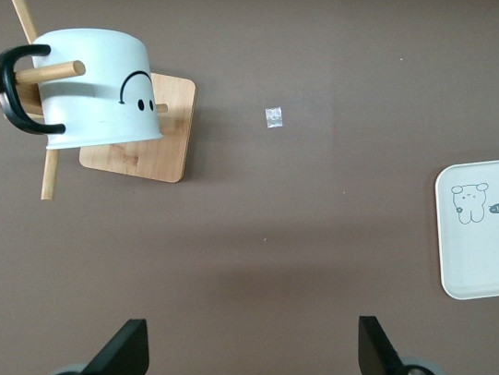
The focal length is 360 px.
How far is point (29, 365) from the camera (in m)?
0.59
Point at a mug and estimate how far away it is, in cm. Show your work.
Position in the image: (105, 105)
Opposite edges: (69, 30), (81, 145)
Size in pixels = √((81 - 69)² + (145 - 30)²) = 116 px
Actual size ≈ 8.6 cm
Depth = focal length × actual size / size in pixels = 360 × 8.6 / 116 = 26.7 cm
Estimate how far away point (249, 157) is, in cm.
56.2
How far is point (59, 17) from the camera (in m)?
0.54
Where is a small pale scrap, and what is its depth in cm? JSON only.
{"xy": [273, 114], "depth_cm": 55.6}
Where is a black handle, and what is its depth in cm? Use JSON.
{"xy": [3, 71], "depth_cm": 23.7}
